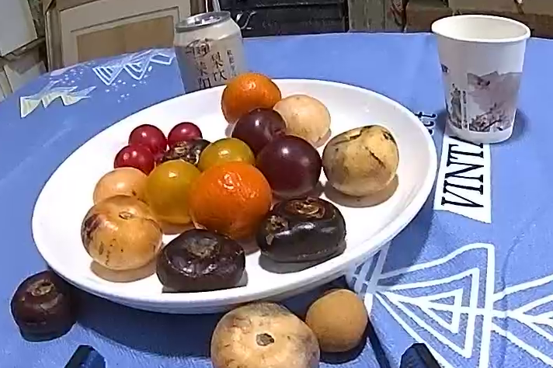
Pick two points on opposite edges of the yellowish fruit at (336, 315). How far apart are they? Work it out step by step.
Actual span ≈ 2.6 cm
Edge pixels: (324, 294), (354, 347)
Span in the image = √((354 − 324)² + (347 − 294)²) = 61 px
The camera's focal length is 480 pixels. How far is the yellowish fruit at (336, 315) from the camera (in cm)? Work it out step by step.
Distance = focal length × actual span ÷ span in the image = 480 × 2.6 ÷ 61 = 20.5 cm
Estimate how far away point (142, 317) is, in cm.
24.6
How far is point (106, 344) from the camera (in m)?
0.234
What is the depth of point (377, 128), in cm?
26.9
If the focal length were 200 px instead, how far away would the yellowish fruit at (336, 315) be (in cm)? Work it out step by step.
Distance = focal length × actual span ÷ span in the image = 200 × 2.6 ÷ 61 = 8.5 cm
